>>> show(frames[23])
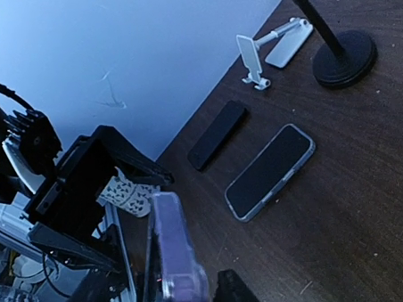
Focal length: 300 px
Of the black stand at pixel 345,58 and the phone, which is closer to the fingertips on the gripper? the phone
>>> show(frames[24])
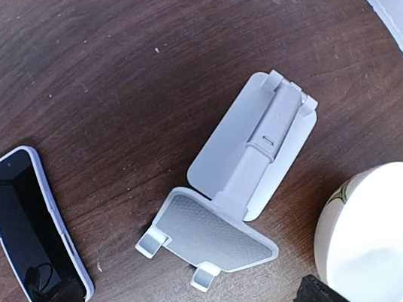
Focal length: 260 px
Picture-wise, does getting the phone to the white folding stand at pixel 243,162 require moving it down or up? up
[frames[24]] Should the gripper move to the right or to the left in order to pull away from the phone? right
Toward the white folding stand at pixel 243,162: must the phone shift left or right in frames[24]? right
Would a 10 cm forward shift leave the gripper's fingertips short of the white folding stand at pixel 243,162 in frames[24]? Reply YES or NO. NO
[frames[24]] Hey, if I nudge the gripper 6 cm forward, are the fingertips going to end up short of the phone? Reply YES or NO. YES
